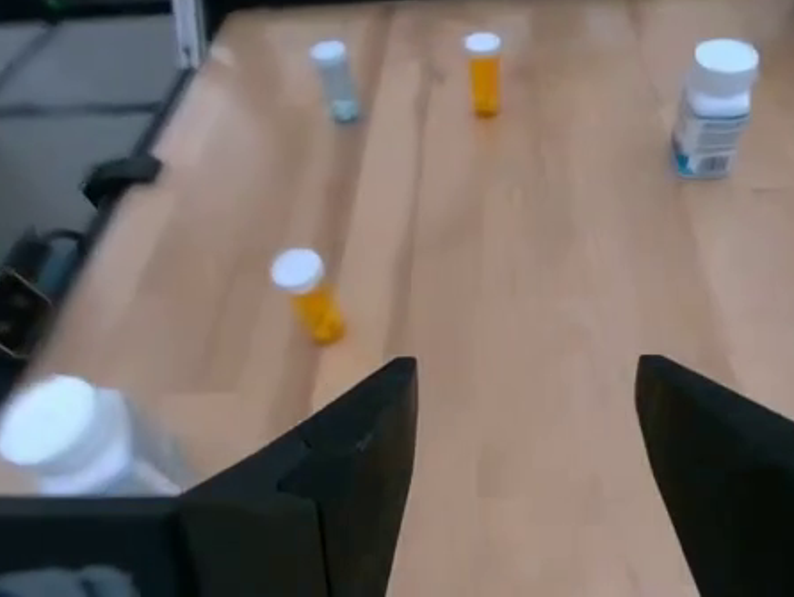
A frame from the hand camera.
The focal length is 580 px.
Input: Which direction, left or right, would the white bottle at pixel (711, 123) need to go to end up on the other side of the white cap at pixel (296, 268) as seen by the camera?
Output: left
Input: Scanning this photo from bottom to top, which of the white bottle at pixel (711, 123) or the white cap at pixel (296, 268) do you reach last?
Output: the white bottle
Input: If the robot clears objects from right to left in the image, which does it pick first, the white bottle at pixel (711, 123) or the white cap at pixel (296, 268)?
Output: the white bottle
